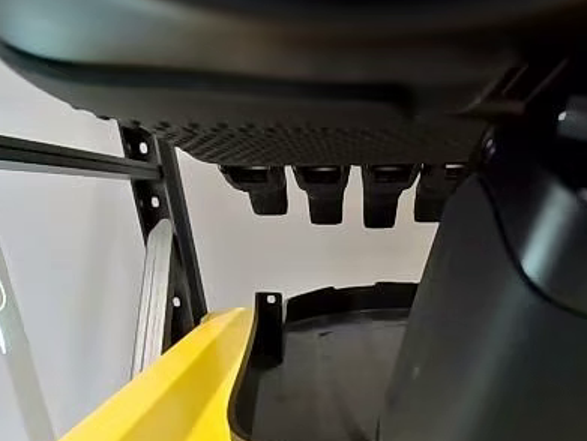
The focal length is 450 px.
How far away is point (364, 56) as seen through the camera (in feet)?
0.166

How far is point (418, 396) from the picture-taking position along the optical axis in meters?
0.065

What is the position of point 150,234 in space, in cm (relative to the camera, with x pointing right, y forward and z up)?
(-16.6, 57.5, -2.0)

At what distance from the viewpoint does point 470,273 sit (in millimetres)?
56

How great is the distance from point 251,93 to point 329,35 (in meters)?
0.014

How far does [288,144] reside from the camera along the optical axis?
8.0 cm

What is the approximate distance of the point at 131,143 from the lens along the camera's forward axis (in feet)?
1.914

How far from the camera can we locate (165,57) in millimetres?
55

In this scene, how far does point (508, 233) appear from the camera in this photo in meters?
0.051

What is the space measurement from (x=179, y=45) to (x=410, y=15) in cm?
2.5

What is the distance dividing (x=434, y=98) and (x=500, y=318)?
2.8 cm

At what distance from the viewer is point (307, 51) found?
5.1 centimetres

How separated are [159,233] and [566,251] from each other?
0.560 metres

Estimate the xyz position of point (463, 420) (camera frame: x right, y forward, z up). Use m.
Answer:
(0.022, 0.056, -0.026)

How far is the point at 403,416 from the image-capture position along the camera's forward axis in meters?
0.069

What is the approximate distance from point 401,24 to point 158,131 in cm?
4.5

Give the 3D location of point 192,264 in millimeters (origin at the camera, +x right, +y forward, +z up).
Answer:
(-122, 588, -57)
